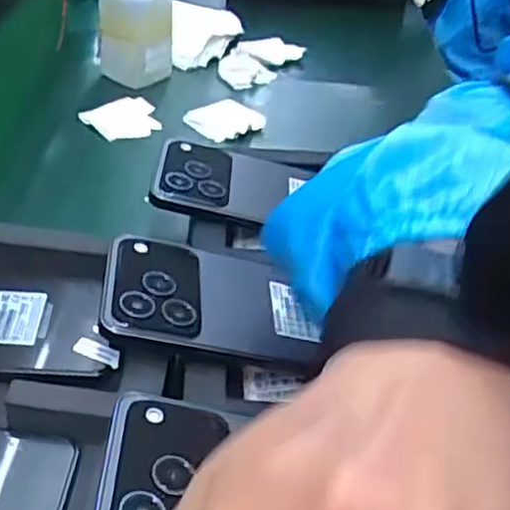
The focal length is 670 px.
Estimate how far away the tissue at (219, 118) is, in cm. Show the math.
Opposite edges: (182, 117), (265, 124)
Actual size ≈ 7.1 cm
Apparent size = sqrt((265 - 182)^2 + (124 - 117)^2) = 83 px
Depth = focal length * actual size / apparent size = 670 * 7.1 / 83 = 57.3 cm
